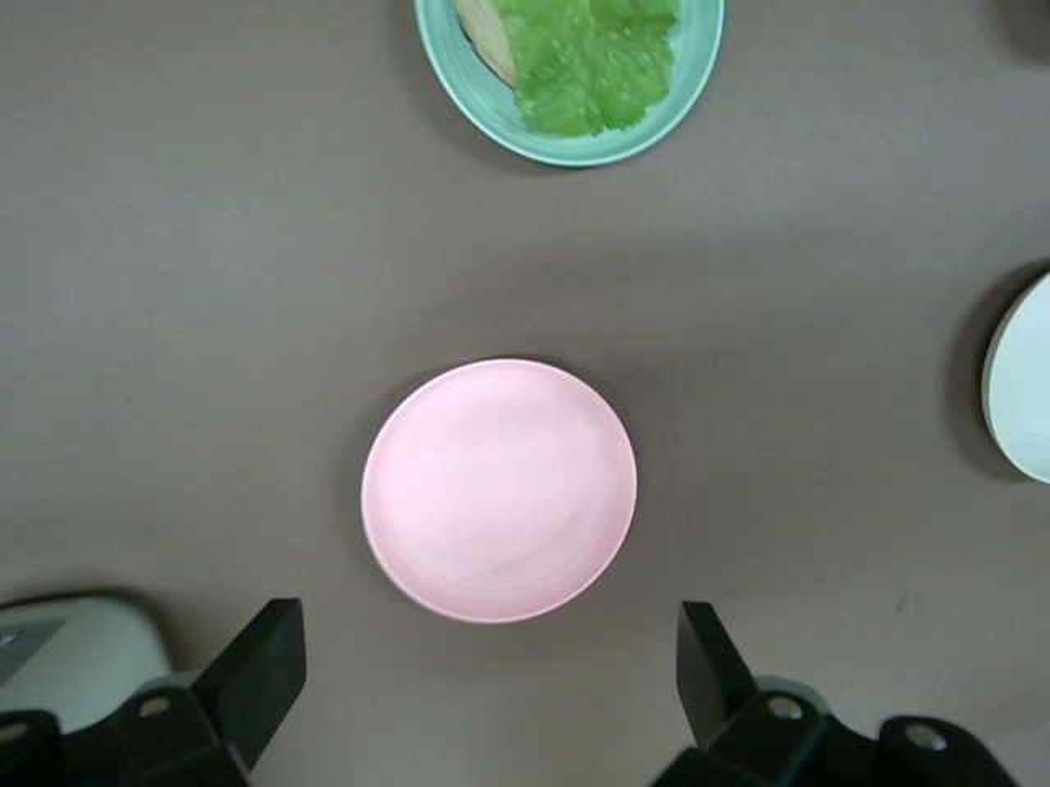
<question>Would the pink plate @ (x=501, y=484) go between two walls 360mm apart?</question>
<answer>yes</answer>
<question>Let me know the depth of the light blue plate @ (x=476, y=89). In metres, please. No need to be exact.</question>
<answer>0.41m</answer>
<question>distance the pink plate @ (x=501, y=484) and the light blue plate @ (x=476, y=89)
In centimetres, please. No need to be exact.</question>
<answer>27cm</answer>
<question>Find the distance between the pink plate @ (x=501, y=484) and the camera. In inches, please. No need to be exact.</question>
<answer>19in</answer>
